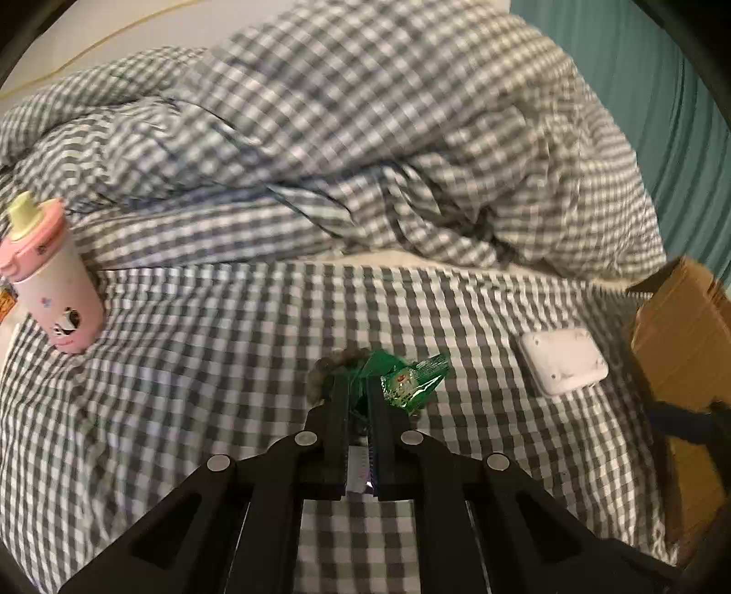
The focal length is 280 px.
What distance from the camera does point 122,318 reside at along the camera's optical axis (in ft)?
0.691

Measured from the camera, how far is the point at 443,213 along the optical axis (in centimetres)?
28.7

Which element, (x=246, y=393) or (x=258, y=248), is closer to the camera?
(x=246, y=393)

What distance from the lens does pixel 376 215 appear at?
276 mm

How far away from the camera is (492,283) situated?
279mm

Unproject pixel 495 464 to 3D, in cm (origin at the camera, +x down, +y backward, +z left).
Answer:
(4.2, -6.3, -3.9)

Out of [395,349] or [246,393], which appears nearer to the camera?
[246,393]

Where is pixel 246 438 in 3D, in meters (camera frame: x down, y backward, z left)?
(0.079, -0.157, 0.069)

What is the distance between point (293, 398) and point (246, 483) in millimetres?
118

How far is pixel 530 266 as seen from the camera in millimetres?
308

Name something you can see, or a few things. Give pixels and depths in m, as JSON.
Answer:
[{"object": "checked bed", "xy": [182, 365], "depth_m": 0.182}]

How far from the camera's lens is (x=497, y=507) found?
0.049m

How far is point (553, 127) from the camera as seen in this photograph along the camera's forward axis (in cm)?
19.4

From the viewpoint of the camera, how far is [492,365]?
21.2cm

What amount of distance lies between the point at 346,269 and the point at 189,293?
6.15 inches

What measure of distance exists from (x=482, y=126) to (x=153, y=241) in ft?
1.096

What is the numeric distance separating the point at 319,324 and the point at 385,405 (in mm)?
136

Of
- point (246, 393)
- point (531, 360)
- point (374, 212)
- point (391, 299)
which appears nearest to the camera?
point (246, 393)
